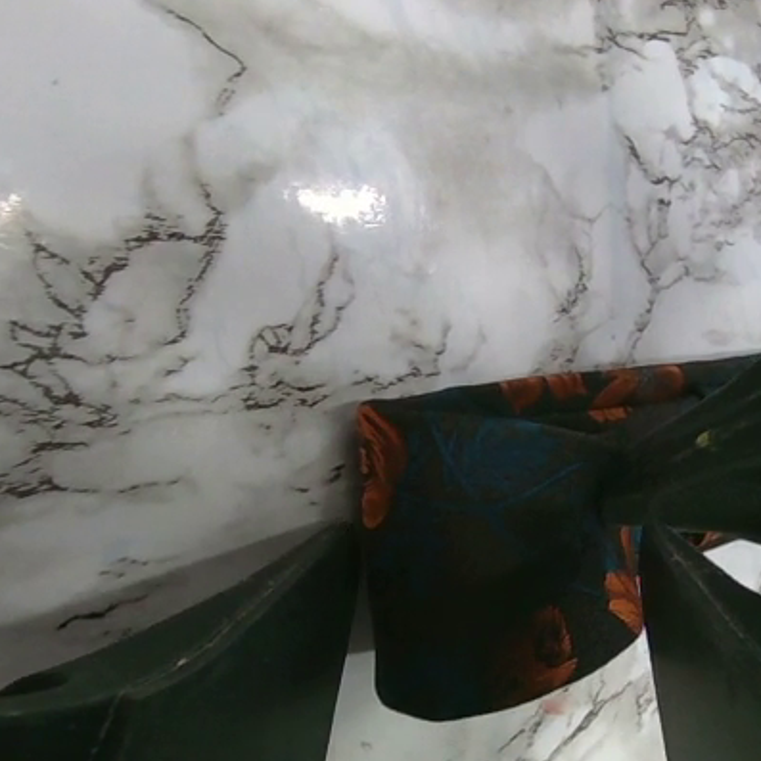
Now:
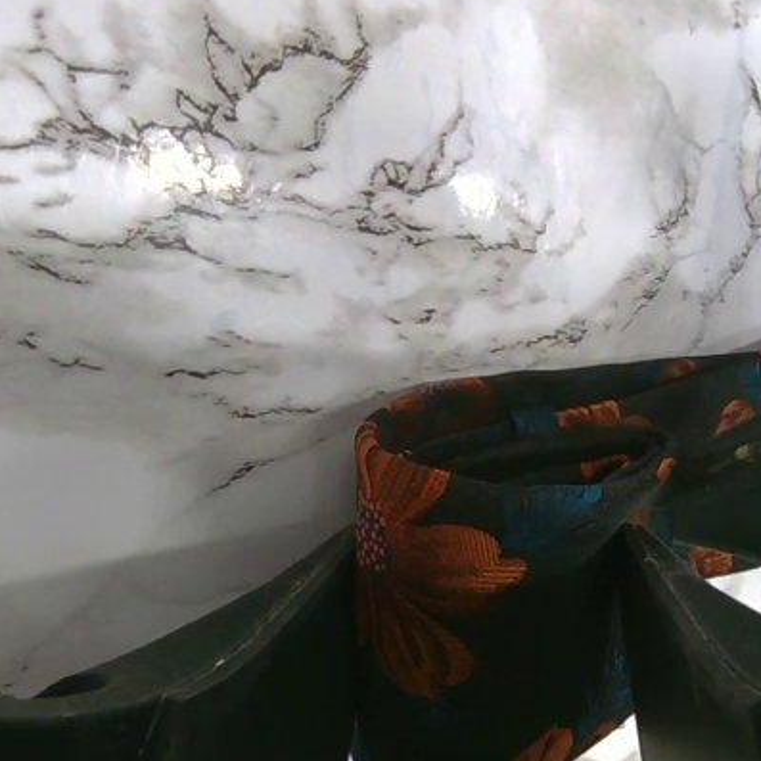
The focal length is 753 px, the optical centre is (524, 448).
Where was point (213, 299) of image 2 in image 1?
[97, 531]
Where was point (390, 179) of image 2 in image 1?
[270, 346]
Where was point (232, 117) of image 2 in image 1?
[81, 333]
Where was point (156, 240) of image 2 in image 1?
[17, 490]
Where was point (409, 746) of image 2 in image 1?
moved
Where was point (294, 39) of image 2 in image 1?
[136, 230]
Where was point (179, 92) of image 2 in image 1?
[12, 324]
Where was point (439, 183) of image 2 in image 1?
[325, 334]
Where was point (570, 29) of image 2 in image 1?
[435, 137]
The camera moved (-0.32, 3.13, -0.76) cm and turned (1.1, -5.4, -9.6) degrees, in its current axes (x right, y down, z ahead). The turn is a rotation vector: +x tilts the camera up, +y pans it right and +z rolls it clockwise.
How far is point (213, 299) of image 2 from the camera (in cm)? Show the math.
Match in image 1: (97, 531)
Lens distortion: small
Without the rotation = (97, 531) rotated by (-1.1, 5.4, 9.6) degrees = (177, 478)
Shift in y = 478 - 299 = 179 px
Pixels from centre = 478 - 448 = 30 px
Depth = (focal length × move down - pixels from centre × move ahead) / shift = (753 × 3.13 - 30 × (-0.76)) / 179 = (2356.89 - (-22.8)) / 179 = 2379.69 / 179 = 13.3 cm
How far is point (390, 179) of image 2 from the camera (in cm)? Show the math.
Match in image 1: (270, 346)
Lens distortion: small
Without the rotation = (270, 346) rotated by (-1.1, 5.4, 9.6) degrees = (366, 329)
Shift in y = 329 - 179 = 150 px
Pixels from centre = 329 - 448 = -119 px
Depth = (focal length × move down - pixels from centre × move ahead) / shift = (753 × 3.13 - (-119) × (-0.76)) / 150 = (2356.89 - 90.44) / 150 = 2266.45 / 150 = 15.1 cm
